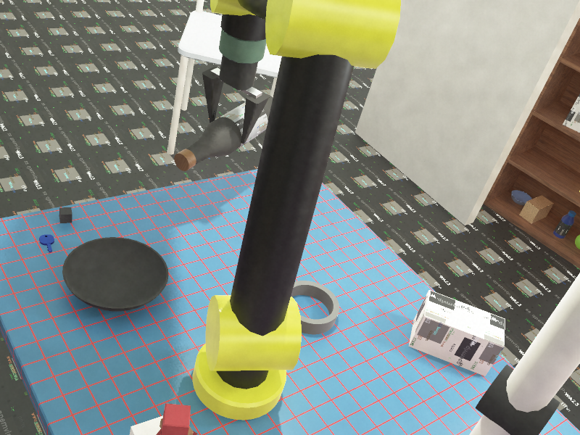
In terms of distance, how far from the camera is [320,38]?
0.597 metres

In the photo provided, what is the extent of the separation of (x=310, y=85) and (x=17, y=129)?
2180 millimetres

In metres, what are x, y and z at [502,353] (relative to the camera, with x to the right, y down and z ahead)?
(0.710, 0.455, 2.168)

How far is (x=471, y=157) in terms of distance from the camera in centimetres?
262.4

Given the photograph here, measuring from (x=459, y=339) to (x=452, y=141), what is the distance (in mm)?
1802

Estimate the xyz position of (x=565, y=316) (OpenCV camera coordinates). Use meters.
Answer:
(0.268, 0.097, 0.631)

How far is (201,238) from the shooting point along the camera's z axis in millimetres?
1131

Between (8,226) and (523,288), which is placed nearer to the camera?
(8,226)

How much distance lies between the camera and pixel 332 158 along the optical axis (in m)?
2.908

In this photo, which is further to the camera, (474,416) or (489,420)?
(474,416)

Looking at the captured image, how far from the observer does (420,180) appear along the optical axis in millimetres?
2868

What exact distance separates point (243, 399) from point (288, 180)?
325 millimetres

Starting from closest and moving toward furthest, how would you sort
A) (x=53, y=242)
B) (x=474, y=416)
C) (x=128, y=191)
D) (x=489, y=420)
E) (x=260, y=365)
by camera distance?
(x=489, y=420)
(x=260, y=365)
(x=474, y=416)
(x=53, y=242)
(x=128, y=191)

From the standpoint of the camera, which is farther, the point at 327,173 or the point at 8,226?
the point at 327,173

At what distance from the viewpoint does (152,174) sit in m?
2.493

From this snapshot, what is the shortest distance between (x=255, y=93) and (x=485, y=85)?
68.44 inches

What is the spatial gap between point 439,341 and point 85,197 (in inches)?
63.57

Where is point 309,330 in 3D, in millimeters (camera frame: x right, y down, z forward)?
(31, 176, 1008)

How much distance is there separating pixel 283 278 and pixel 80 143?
1.987 metres

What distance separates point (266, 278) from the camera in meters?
0.755

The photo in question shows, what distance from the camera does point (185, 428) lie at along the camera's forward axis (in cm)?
67.2

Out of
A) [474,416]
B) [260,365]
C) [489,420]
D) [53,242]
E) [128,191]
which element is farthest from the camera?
[128,191]

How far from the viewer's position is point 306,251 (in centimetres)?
117.1
